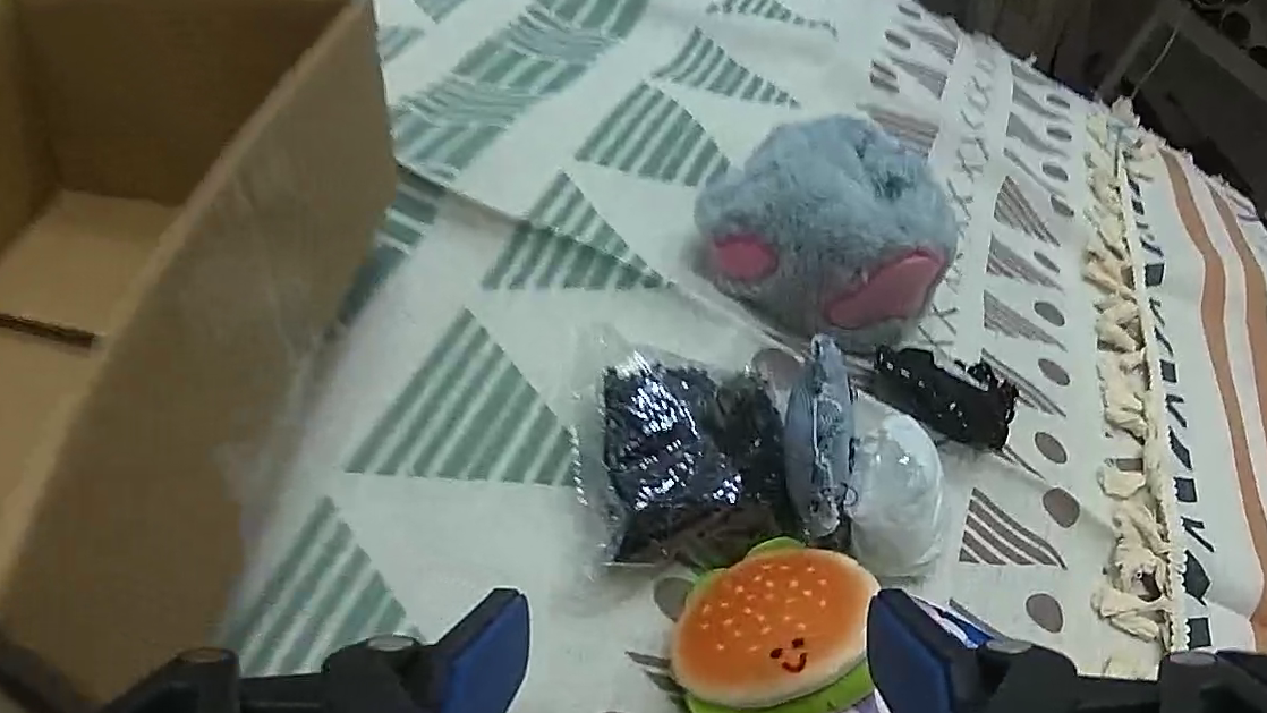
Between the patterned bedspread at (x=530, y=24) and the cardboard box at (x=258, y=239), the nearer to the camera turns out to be the cardboard box.
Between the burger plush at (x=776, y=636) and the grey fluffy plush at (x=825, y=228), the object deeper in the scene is the grey fluffy plush.
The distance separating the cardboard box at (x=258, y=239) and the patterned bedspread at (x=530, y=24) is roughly 26.7 cm.
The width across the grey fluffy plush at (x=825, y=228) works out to 8.6 cm.
